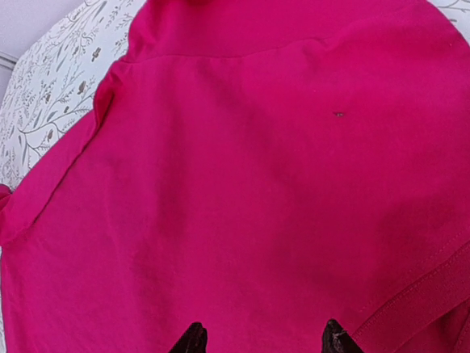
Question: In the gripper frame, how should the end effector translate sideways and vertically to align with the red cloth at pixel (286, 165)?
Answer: 11 mm right / 44 mm up.

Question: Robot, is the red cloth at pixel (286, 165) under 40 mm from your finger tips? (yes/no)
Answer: No.

